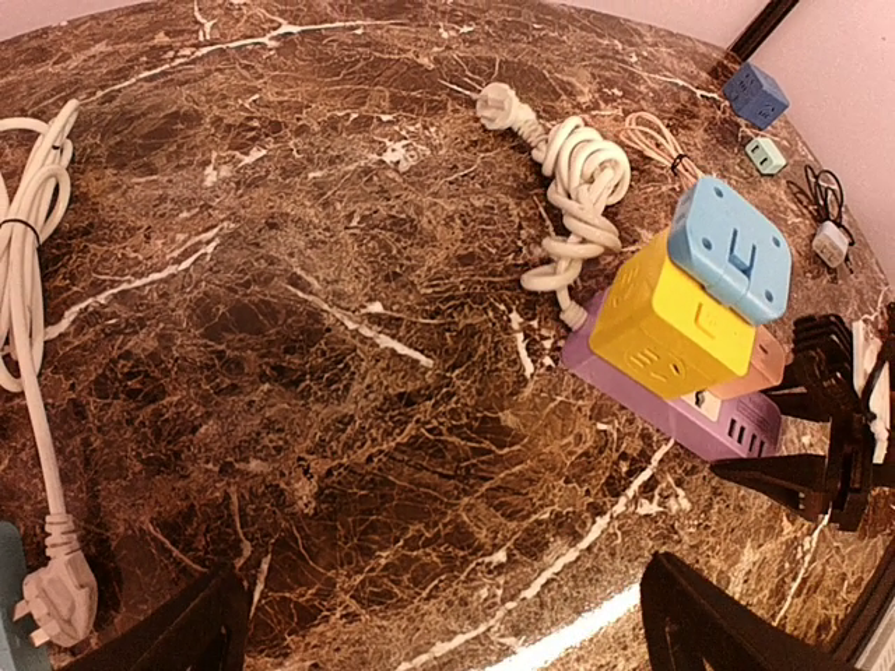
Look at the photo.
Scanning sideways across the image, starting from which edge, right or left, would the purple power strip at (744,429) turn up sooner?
right
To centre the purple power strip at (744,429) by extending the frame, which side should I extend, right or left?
right
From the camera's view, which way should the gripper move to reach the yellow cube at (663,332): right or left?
right
